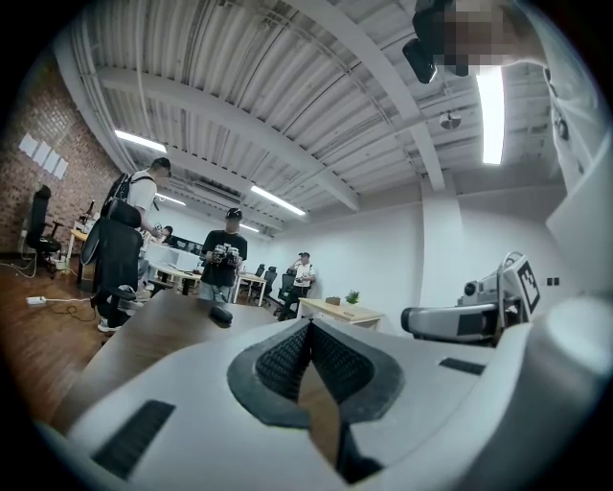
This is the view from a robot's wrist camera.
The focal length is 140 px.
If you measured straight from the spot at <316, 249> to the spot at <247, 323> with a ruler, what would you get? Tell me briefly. The distance is about 2.99 meters.
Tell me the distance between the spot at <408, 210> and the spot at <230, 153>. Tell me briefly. approx 3.44 meters
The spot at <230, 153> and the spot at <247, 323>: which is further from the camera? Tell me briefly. It would be the spot at <230, 153>.
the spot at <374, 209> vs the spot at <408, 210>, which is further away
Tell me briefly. The spot at <374, 209> is more distant.
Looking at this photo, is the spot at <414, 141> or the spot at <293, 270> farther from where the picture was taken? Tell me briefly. The more distant is the spot at <293, 270>.
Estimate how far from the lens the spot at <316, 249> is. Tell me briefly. Somewhere near 3.65 meters.
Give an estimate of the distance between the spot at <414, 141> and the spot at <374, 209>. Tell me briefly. Estimated: 1.42 meters.
